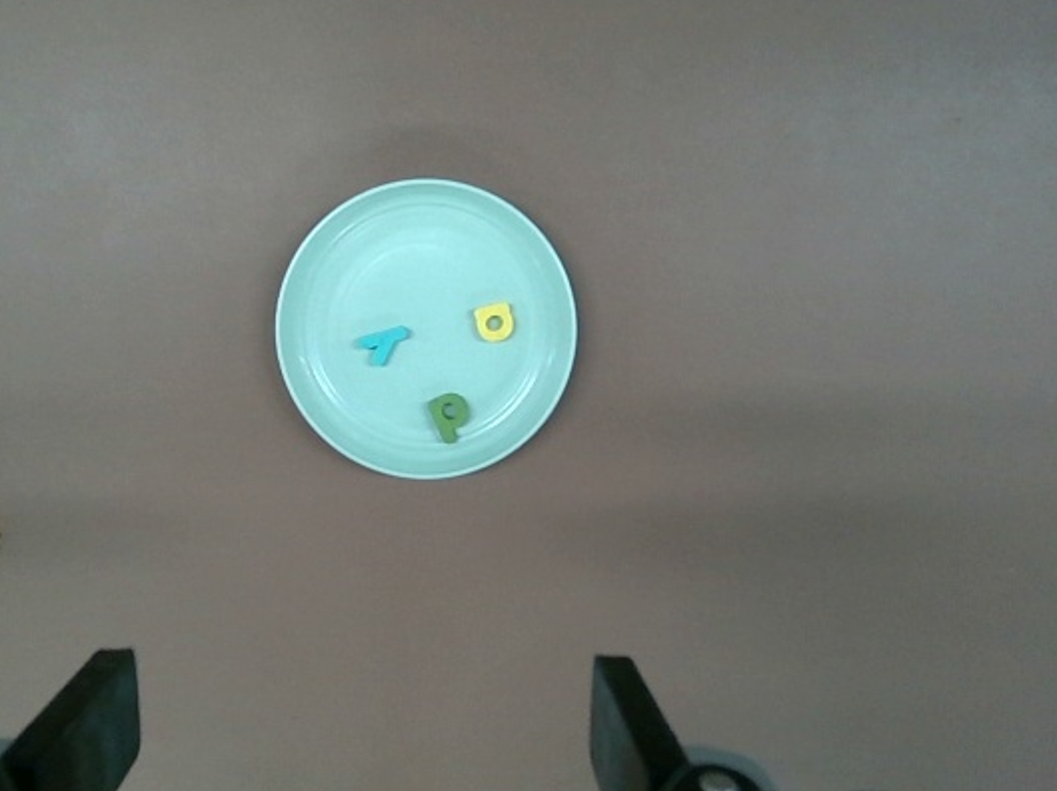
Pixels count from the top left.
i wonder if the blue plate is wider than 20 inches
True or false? False.
